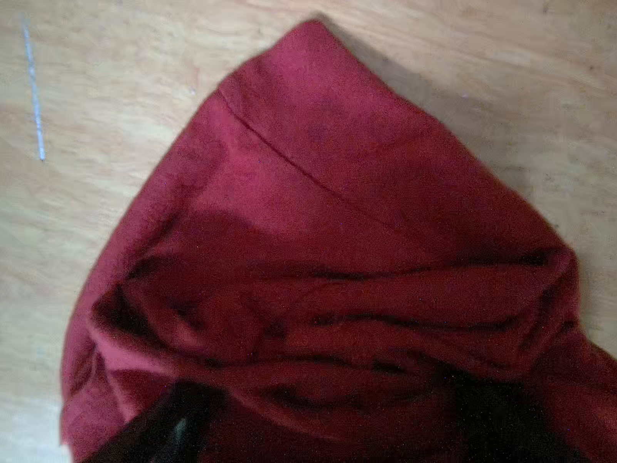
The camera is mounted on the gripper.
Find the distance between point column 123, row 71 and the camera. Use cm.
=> That's 11 cm.
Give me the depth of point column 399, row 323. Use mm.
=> Roughly 93 mm.
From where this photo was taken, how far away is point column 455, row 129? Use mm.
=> Around 103 mm.
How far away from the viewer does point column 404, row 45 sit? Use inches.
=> Roughly 4 in from the viewpoint.
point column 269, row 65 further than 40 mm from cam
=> Yes.
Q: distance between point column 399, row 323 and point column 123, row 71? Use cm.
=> approx 14 cm
